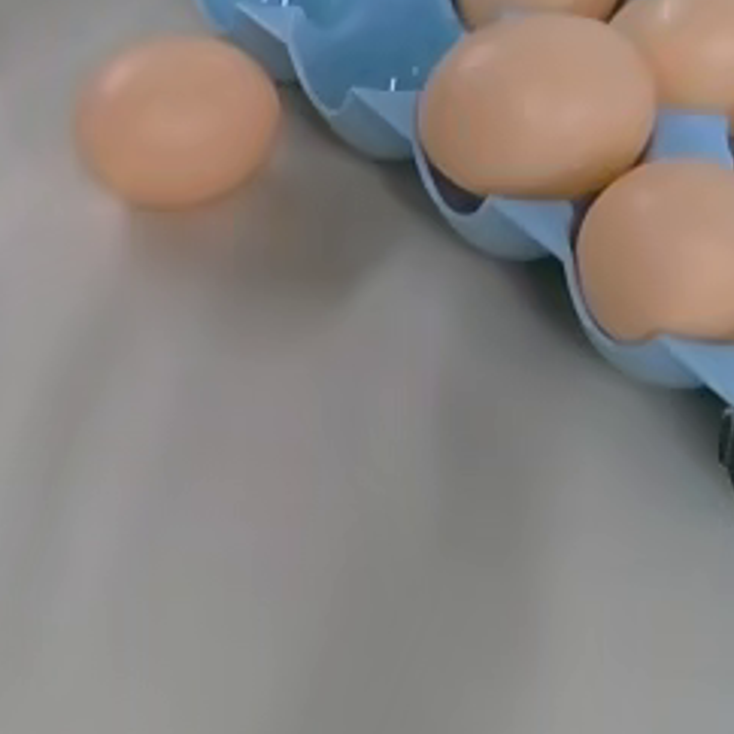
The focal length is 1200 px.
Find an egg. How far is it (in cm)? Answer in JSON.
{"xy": [683, 253], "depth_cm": 23.6}
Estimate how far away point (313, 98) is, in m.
0.298
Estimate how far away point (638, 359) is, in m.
0.246
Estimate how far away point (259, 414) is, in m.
0.255
